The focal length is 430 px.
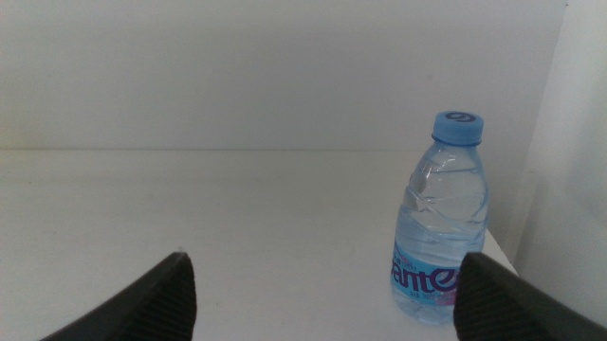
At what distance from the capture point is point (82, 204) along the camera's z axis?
0.496 m

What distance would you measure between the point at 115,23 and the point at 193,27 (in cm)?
10.2

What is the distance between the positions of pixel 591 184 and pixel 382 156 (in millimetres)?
253

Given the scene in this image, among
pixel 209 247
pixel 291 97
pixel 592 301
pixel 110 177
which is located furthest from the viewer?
pixel 291 97

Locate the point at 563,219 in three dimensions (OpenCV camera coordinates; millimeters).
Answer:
(327, 62, 543)

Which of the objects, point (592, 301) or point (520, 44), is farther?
point (520, 44)

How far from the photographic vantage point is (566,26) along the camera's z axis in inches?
21.40

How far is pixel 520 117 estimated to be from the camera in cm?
61.5

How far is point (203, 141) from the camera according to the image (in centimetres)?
64.3

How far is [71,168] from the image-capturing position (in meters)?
0.583

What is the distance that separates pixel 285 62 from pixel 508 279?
52.4 cm

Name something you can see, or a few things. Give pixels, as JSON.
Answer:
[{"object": "water bottle", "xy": [443, 223]}]

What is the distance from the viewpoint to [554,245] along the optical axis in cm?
56.3

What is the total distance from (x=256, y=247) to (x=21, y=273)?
0.690 ft

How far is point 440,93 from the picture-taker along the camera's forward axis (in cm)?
60.2

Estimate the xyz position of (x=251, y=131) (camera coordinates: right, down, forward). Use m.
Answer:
(-0.077, -0.057, 0.634)

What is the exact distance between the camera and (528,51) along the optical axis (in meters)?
0.572

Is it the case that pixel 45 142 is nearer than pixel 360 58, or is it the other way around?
pixel 360 58
